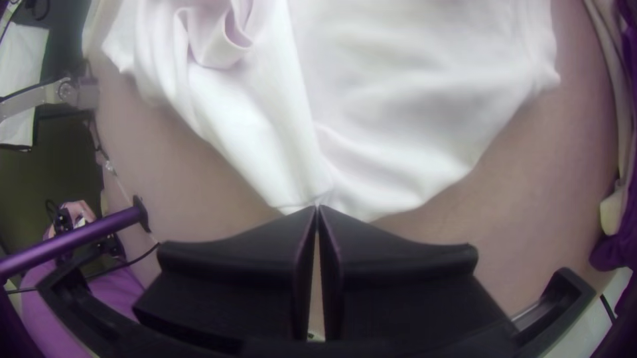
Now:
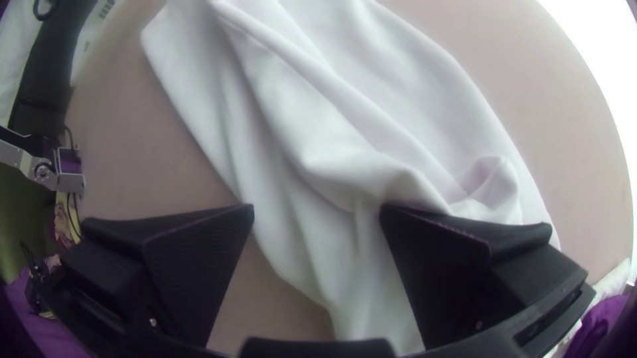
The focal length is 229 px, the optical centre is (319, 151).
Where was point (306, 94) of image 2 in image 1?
out of view
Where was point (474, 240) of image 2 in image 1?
on the gripper
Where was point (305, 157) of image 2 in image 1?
out of view
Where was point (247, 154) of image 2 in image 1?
out of view
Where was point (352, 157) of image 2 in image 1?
out of view
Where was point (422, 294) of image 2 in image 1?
on the gripper
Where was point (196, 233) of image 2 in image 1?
on the gripper
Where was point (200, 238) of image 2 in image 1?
on the gripper
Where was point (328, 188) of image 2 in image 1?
out of view
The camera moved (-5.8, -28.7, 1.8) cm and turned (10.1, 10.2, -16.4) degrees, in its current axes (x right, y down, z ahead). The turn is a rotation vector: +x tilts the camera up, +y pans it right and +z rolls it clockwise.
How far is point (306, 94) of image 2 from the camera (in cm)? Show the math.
Same point in image 1: out of view, so can't triangulate
Depth by eye ≈ 12.5 cm
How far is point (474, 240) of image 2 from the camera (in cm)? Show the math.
Same point in image 1: it moves with the camera, so can't triangulate
Depth by eye ≈ 4.6 cm
